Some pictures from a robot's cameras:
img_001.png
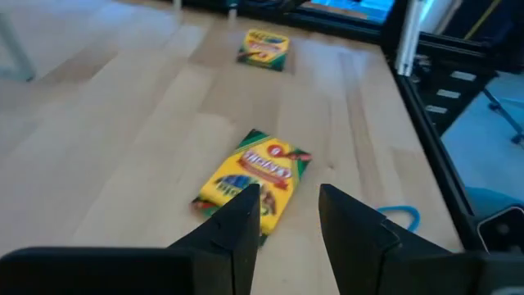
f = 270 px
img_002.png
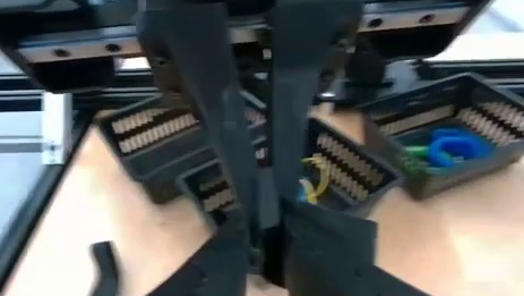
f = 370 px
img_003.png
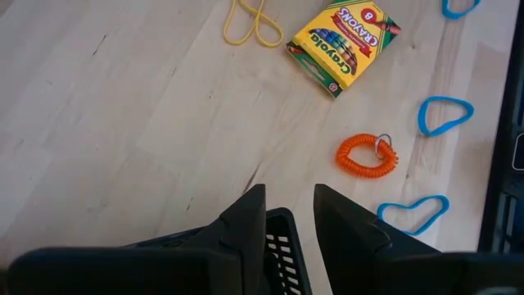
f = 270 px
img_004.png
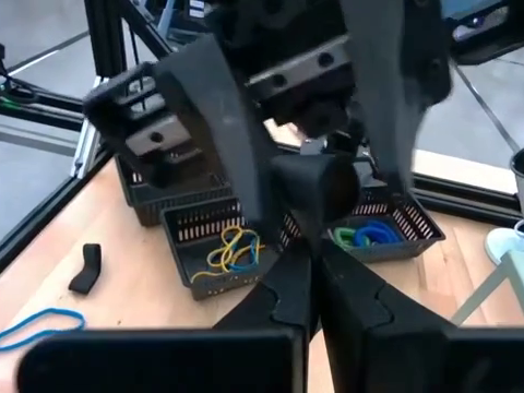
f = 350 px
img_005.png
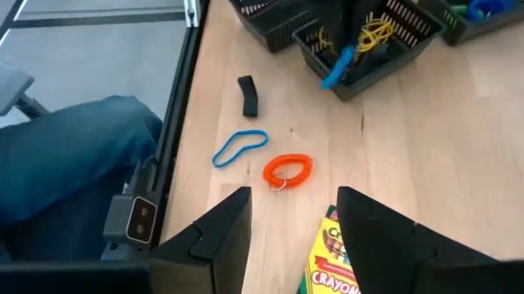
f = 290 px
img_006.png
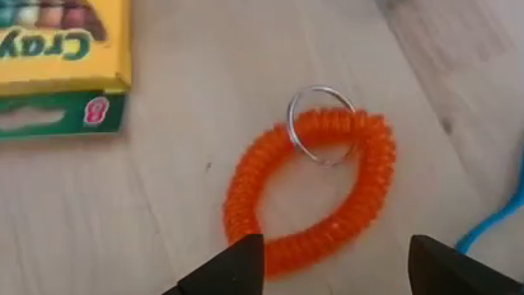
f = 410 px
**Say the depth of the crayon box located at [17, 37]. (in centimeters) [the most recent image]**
14.1cm

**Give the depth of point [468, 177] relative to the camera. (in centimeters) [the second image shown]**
36.2cm

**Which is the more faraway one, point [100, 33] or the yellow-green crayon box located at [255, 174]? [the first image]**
point [100, 33]

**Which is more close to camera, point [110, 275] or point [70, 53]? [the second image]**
point [70, 53]

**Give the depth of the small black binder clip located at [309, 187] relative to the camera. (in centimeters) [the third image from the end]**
10.0cm

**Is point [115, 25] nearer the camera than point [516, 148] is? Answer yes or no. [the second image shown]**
yes

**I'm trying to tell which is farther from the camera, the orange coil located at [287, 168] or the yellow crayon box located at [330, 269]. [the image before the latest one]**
the orange coil

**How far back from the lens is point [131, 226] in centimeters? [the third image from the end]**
46.5cm

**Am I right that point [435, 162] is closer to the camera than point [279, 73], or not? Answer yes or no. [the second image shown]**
no

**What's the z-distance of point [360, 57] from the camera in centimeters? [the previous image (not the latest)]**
37.2cm

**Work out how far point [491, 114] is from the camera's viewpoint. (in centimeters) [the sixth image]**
12.5cm

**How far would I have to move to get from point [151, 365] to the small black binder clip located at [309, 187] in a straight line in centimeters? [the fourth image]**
7.2cm

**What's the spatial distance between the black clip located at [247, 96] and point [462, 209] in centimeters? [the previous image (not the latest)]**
28.3cm

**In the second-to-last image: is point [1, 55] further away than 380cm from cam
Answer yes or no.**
no

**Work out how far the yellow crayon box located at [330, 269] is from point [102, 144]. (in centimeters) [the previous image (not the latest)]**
63.6cm

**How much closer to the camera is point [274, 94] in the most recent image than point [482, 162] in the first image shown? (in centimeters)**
148.3cm

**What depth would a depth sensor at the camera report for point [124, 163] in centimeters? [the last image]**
13.5cm

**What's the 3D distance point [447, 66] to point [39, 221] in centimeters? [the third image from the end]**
47.6cm

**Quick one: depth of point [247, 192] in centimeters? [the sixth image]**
12.3cm

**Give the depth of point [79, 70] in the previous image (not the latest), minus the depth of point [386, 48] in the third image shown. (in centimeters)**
135.2cm

